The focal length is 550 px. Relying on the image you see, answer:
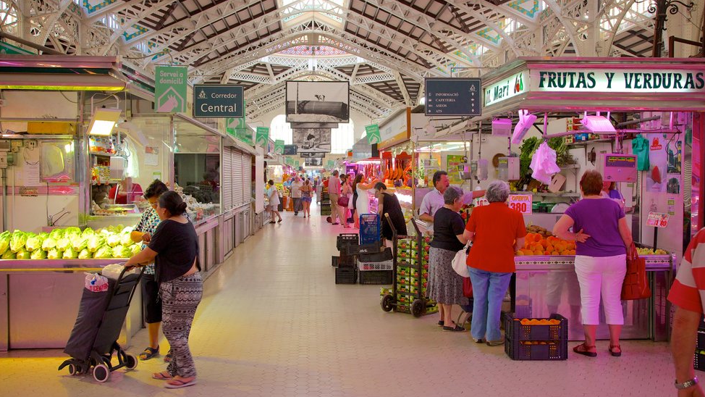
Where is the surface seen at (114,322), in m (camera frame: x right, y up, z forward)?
(-1.79, -0.93, 4.16)

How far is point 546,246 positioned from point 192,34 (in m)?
18.6

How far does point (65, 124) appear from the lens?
19.6ft

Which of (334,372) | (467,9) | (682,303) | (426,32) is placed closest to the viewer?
(682,303)

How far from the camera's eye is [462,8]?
15.8 metres

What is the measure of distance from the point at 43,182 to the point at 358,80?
1186 inches

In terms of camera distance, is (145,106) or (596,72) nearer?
(596,72)

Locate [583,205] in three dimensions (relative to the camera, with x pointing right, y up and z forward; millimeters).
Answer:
(1886, -56, 4501)

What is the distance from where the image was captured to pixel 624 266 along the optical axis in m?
4.52

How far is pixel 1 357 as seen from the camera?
4.58 m

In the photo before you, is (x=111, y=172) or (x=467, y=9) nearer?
(x=111, y=172)

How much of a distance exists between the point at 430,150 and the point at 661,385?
23.0ft

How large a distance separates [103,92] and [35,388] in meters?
3.10

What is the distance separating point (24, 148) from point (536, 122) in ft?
20.0

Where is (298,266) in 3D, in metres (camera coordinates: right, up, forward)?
(-0.92, -1.17, 9.43)

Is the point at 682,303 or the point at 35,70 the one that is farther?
the point at 35,70

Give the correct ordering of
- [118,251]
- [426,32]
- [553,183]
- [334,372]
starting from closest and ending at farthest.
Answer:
[334,372] → [118,251] → [553,183] → [426,32]

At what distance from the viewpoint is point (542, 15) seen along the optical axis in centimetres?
1598

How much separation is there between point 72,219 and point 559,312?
5.15 meters

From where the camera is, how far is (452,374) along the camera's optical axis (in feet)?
13.9

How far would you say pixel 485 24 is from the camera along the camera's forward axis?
1717cm

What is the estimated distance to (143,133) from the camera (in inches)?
273

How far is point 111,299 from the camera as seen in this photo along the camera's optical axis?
13.3 ft
